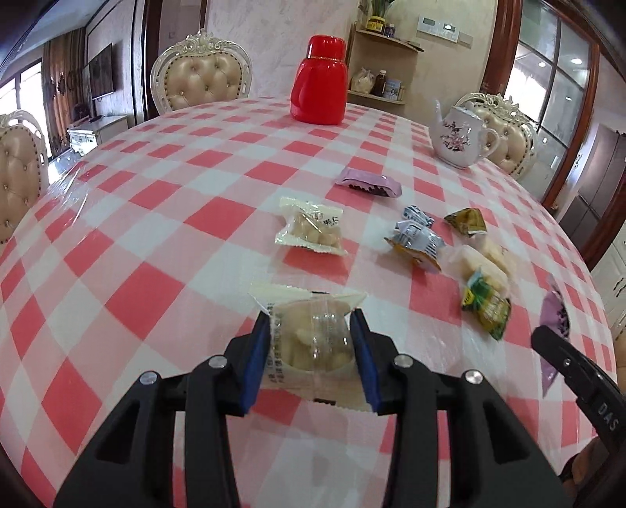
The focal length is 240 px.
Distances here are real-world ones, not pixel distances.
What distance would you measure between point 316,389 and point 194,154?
375 millimetres

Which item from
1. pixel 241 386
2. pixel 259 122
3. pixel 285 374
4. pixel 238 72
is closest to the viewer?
pixel 241 386

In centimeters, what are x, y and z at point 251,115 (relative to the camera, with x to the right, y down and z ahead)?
(-15.8, -36.9, 53.5)

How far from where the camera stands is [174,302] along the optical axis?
156 mm

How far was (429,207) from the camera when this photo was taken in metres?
0.306

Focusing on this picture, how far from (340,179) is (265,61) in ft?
4.159

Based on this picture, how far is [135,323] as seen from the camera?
136mm

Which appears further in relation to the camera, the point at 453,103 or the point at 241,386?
the point at 453,103

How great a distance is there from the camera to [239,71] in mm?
942

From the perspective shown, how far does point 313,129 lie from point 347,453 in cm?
54.2

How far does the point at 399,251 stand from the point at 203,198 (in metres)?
0.217

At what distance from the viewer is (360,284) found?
19.3 cm

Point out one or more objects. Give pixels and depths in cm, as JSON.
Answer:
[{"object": "green pack", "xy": [485, 309], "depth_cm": 16.8}, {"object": "round table", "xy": [117, 235], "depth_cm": 19.1}, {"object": "white floral teapot", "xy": [462, 137], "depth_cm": 41.3}, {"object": "purple snack pack", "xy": [370, 184], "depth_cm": 28.6}, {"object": "yellow-green pack", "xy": [468, 221], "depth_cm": 24.9}, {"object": "red thermos jug", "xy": [319, 80], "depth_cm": 43.7}]

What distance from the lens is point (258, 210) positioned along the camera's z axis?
0.244m

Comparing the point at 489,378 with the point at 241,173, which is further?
the point at 241,173

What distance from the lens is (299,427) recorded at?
11.2 cm

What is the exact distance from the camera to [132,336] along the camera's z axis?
12.8cm

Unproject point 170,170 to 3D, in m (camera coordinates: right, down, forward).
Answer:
(-0.207, -0.127, 0.292)
